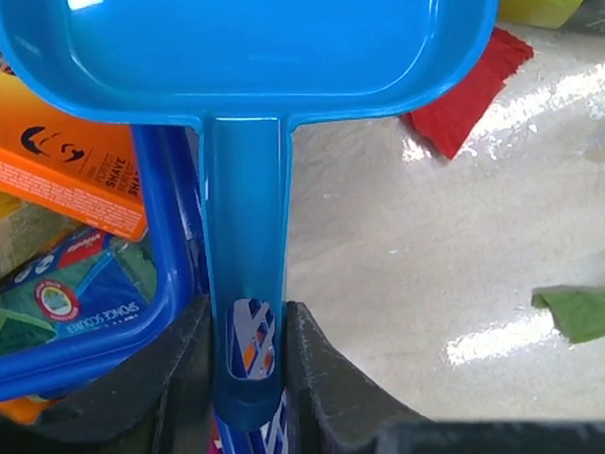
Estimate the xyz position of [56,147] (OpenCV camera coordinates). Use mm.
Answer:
(-105, -34, 220)

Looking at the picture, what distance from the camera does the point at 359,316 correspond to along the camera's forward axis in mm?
363

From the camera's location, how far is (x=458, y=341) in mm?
354

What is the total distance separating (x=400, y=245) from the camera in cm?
35.9

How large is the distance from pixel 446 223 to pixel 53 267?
24.0cm

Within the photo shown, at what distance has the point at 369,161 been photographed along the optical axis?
36.1 centimetres

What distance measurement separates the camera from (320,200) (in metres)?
0.366

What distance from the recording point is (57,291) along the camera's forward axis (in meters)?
0.253

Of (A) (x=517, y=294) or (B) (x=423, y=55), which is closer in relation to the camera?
(B) (x=423, y=55)

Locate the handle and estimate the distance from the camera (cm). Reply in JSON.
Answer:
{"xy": [248, 352], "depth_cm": 13.5}

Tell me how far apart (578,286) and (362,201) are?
147 mm

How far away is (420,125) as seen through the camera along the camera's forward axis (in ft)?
1.116

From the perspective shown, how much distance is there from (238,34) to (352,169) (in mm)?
234

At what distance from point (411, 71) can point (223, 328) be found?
0.082m

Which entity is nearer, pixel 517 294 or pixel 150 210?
pixel 150 210

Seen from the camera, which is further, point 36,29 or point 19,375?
point 19,375

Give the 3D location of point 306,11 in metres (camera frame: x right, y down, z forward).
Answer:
(0.001, -0.055, 0.134)

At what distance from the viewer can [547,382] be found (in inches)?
13.66
